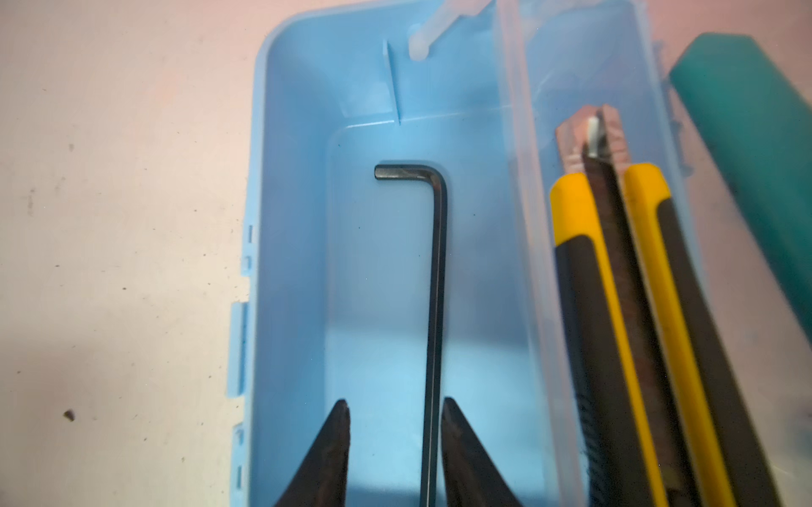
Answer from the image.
Should I advise someone starting from the black hex key at <437, 284> to search to the left in the image for the yellow-and-black utility knife at <615, 307>? Format: JSON
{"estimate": "no"}

If you subtract the horizontal image position of the black hex key at <437, 284> from that of the yellow-and-black utility knife at <615, 307>, measured from the left edge, is the result positive? Format: JSON
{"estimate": "yes"}

Suppose a radar at the camera lens pinged once. Would the echo off the yellow-and-black utility knife at <615, 307> arrive after the echo off the black hex key at <437, 284>? Format: JSON
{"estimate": "no"}

